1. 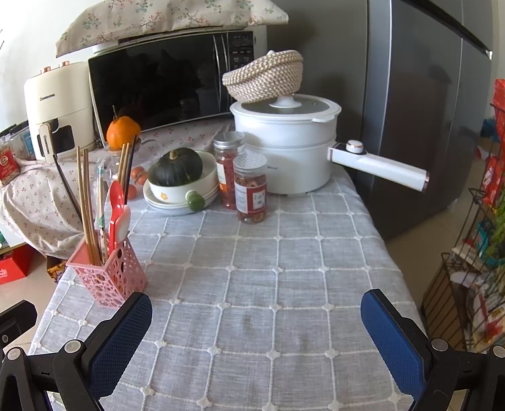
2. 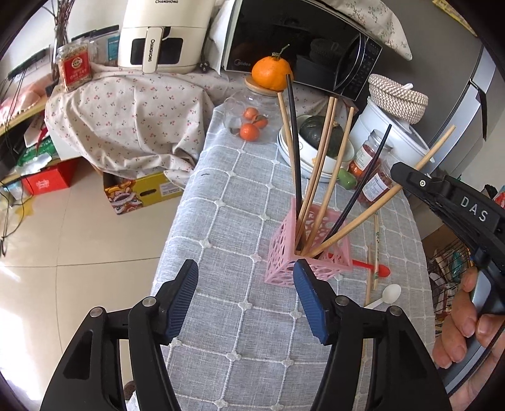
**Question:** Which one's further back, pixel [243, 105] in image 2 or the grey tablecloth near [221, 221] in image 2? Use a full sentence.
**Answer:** Between pixel [243, 105] in image 2 and the grey tablecloth near [221, 221] in image 2, the more distant from the lens is pixel [243, 105] in image 2.

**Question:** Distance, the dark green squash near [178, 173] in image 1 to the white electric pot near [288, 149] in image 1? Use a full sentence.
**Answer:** Measured point to point, the dark green squash near [178, 173] in image 1 and the white electric pot near [288, 149] in image 1 are 214 mm apart.

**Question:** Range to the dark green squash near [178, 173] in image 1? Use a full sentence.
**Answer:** The camera sees the dark green squash near [178, 173] in image 1 at a depth of 460 mm.

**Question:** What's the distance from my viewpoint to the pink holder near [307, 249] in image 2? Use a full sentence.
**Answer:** Relative to the camera, the pink holder near [307, 249] in image 2 sits at a depth of 231 mm.

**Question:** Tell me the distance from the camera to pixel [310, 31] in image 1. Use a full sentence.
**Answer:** The image puts pixel [310, 31] in image 1 at a depth of 602 mm.

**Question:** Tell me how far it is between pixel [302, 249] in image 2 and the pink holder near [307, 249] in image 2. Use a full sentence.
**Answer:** The real-world distance between pixel [302, 249] in image 2 and the pink holder near [307, 249] in image 2 is approximately 8 mm.

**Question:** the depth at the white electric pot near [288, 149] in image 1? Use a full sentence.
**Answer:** In camera coordinates, the white electric pot near [288, 149] in image 1 has a depth of 455 mm.

